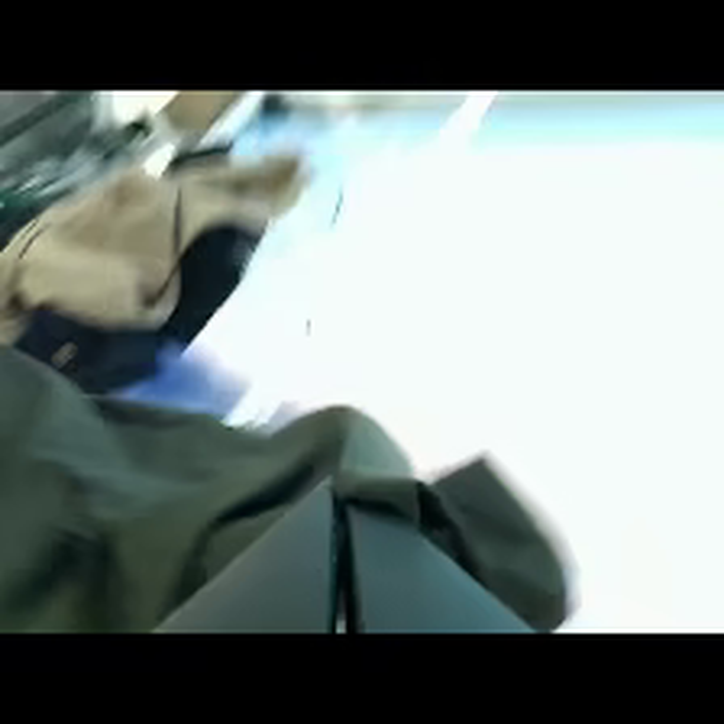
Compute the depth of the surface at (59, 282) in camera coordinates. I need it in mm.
993 mm

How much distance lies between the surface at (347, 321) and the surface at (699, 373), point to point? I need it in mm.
392 mm

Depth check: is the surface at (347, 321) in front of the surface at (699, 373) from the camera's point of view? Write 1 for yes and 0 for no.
0

